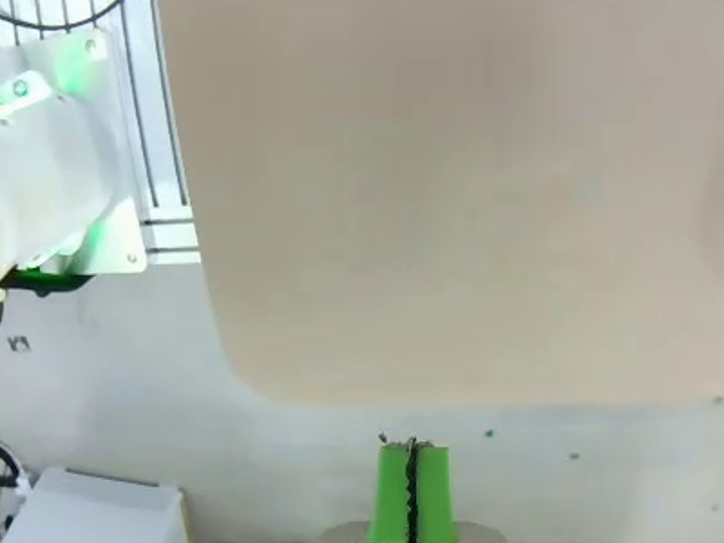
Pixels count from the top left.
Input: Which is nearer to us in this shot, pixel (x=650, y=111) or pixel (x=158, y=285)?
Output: pixel (x=650, y=111)
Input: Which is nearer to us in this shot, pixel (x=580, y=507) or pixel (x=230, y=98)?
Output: pixel (x=230, y=98)
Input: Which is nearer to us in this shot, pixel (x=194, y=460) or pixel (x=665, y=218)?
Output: pixel (x=665, y=218)
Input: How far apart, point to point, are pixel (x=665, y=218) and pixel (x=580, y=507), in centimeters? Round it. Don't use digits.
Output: one hundred fifty centimetres
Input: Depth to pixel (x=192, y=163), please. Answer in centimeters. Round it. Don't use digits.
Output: forty-three centimetres
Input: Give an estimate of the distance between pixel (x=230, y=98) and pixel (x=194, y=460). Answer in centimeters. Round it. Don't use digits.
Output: one hundred fifty-six centimetres
